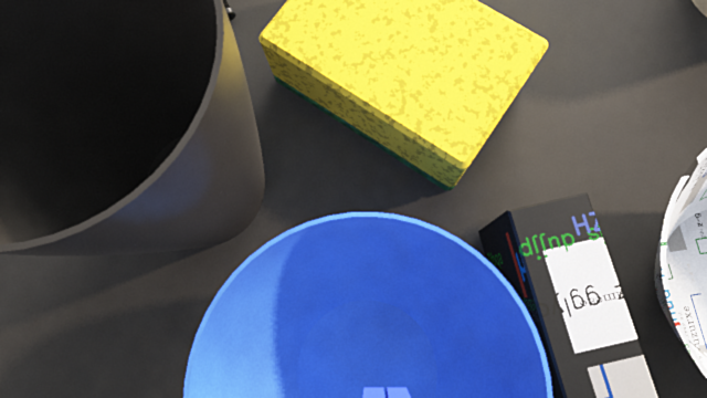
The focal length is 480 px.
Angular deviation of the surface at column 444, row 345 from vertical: 45°
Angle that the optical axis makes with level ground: 77°
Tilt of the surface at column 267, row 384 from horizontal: 51°
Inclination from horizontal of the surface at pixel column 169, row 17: 83°
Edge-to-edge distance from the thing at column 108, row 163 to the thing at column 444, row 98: 25 mm
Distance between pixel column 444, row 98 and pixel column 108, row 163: 130 mm
